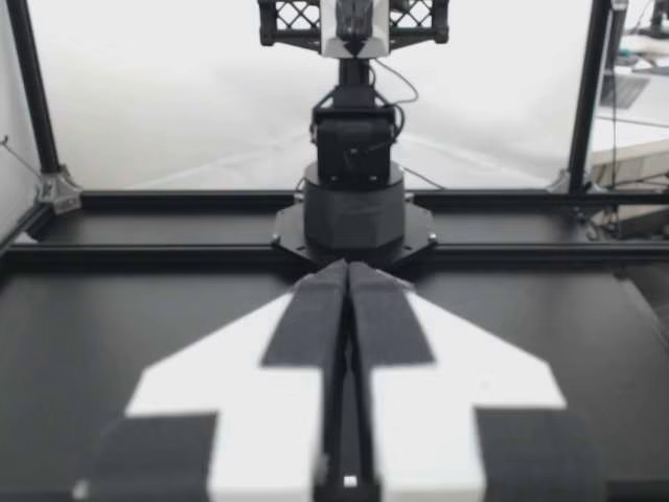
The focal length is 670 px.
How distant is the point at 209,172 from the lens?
98.1cm

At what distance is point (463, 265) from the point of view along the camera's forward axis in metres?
0.769

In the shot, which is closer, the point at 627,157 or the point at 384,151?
the point at 384,151

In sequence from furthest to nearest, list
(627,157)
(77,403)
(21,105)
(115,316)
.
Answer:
(627,157)
(21,105)
(115,316)
(77,403)

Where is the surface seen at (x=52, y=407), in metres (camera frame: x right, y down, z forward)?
(-0.255, 0.135, 0.562)

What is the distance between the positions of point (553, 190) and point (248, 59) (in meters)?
0.455

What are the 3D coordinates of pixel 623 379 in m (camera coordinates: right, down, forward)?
(0.238, 0.117, 0.590)

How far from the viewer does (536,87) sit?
89.9 cm

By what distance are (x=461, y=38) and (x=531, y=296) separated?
375 mm

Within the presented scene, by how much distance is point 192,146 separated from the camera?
0.953 metres

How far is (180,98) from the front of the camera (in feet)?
3.008

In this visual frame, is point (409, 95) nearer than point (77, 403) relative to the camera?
No

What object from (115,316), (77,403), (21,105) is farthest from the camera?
(21,105)

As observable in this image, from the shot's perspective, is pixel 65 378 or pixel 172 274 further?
pixel 172 274

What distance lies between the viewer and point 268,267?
2.522ft

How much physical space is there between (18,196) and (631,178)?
35.01 inches

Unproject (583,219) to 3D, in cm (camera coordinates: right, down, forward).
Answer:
(30.1, -3.7, 87.8)

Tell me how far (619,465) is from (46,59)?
814 millimetres

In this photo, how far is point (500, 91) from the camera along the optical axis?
911 millimetres

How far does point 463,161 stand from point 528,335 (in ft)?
1.298

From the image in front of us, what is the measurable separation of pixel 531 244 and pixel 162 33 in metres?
0.543

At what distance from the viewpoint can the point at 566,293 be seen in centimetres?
71.4

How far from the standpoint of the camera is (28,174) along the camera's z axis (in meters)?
0.877
